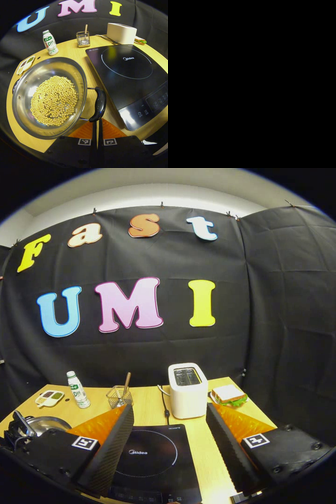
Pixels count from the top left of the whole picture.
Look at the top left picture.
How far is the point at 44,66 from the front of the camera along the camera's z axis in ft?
0.819

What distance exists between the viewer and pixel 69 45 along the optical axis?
1.540 ft

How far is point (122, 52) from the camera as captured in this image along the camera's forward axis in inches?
9.61

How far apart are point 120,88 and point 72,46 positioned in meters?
0.461

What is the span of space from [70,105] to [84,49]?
0.365m

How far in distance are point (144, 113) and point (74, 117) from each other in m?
0.176

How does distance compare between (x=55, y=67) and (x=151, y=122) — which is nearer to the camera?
(x=151, y=122)

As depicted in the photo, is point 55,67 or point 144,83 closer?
point 144,83

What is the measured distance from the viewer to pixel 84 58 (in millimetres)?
339

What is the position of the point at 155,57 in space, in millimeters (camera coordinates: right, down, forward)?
(424, -196, 273)

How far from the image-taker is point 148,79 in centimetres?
15.5

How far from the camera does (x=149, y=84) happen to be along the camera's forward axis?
14.7 cm

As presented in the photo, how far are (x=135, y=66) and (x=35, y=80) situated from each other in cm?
36.7

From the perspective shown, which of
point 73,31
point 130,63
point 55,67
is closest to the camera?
point 130,63

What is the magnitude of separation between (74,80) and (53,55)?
31.7 cm

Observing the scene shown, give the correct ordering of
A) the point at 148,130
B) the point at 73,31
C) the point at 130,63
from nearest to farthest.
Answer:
the point at 148,130 < the point at 130,63 < the point at 73,31

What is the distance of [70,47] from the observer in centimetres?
44.8

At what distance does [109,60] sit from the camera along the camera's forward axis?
0.226 metres

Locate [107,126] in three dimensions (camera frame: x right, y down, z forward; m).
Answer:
(0.033, 0.076, 0.093)

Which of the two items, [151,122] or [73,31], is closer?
[151,122]

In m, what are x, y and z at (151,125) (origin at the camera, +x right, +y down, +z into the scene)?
(0.192, 0.144, 0.118)

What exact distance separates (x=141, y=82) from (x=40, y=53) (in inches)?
27.24

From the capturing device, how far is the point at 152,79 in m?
0.153
